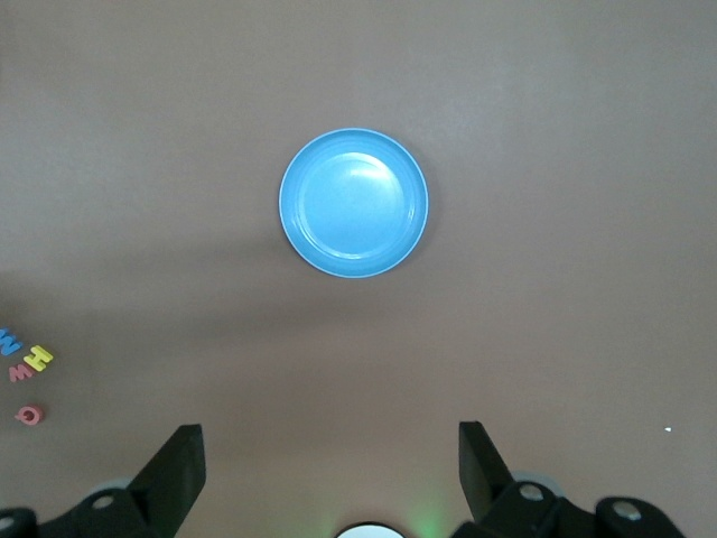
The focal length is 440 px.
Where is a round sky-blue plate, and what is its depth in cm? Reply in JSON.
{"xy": [352, 202], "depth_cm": 59.0}
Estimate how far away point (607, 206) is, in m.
0.586
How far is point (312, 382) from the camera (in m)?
0.659
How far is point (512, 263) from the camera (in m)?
0.608
